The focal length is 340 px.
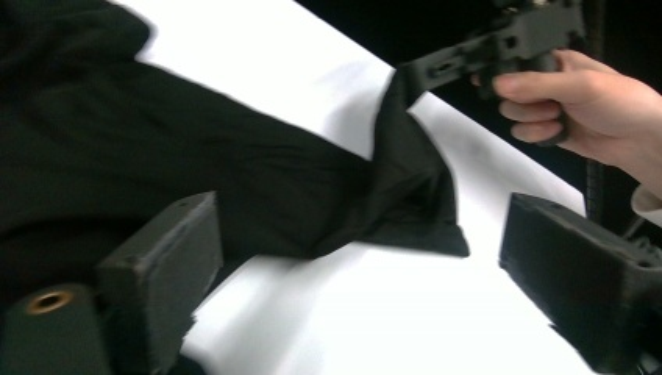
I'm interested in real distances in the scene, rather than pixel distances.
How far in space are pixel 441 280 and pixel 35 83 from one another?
25.0 centimetres

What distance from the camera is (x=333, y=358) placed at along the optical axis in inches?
6.08

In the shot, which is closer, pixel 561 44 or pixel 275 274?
pixel 275 274

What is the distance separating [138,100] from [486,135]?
1.110ft

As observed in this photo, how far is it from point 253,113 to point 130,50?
8.4 cm

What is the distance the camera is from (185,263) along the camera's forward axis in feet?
0.241

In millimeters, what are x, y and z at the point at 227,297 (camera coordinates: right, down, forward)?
(-47, 50, 153)

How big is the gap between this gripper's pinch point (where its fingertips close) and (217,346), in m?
0.084

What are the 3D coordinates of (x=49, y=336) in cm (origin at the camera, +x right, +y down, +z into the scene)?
(-4.2, 2.2, 5.0)

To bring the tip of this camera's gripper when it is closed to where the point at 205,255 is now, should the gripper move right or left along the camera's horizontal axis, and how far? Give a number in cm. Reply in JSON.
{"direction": "left", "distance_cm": 4.1}

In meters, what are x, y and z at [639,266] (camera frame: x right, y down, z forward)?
(0.056, 0.014, 0.061)

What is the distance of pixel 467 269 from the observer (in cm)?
22.7

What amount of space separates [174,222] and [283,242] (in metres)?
0.109

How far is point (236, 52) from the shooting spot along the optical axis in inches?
11.16

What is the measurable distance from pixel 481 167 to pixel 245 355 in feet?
0.893

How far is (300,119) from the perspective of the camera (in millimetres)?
260

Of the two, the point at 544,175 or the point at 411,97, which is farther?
the point at 544,175

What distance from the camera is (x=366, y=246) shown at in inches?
8.11

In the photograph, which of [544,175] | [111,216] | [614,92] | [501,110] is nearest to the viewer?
[111,216]

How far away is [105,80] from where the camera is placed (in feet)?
0.648

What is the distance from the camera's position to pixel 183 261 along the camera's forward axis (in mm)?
73

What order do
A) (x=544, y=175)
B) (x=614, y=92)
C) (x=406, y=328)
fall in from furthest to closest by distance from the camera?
(x=544, y=175), (x=614, y=92), (x=406, y=328)

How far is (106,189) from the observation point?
0.517ft

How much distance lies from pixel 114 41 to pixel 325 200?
0.523ft

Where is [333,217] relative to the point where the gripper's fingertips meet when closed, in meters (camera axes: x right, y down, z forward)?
(-0.008, 0.011, 0.094)

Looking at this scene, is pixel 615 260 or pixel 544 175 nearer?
pixel 615 260

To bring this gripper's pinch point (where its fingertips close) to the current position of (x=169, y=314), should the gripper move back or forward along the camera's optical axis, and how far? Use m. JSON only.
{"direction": "back", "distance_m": 0.047}
